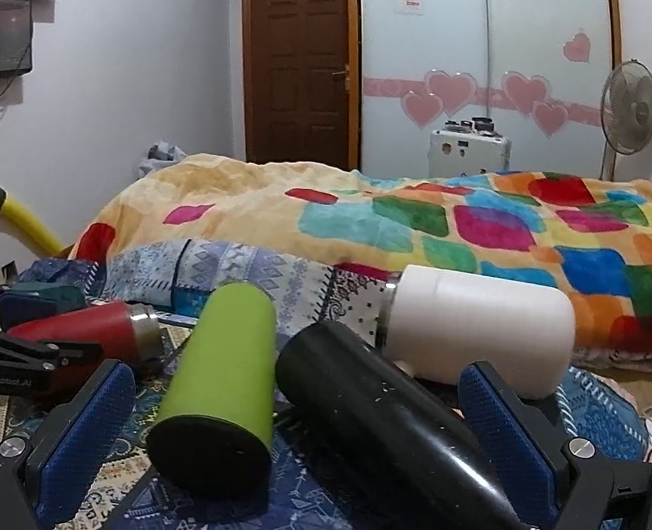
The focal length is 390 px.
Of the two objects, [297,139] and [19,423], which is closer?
[19,423]

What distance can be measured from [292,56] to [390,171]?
119.8 centimetres

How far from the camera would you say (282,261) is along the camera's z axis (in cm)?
53.6

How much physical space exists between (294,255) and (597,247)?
58.6cm

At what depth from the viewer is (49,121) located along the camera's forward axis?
114.1 cm

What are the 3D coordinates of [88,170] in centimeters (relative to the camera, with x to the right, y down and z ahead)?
(-101.6, -40.7, 141.1)

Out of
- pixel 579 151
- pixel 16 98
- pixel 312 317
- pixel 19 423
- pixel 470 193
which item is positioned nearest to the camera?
pixel 19 423

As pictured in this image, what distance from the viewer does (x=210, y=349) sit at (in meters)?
0.218

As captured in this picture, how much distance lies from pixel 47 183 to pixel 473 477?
1603mm

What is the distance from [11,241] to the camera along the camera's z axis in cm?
105.5

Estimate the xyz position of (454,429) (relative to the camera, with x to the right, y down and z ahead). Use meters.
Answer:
(0.059, 0.074, 0.159)

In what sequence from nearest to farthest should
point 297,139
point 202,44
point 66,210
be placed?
point 66,210
point 202,44
point 297,139

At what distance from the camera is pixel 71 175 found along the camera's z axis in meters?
1.318

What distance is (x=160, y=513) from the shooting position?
16.4cm

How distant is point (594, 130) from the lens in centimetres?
165.9

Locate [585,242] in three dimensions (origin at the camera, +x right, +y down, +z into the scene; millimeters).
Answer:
(520, -42, 645)

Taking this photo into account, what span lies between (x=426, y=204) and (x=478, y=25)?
1.565 metres

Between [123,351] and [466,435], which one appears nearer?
[466,435]

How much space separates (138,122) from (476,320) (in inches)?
76.18

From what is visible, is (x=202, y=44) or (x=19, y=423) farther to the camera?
(x=202, y=44)

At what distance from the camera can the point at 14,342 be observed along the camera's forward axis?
0.521 feet

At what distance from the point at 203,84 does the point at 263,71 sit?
1.714ft

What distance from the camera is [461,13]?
64.29 inches
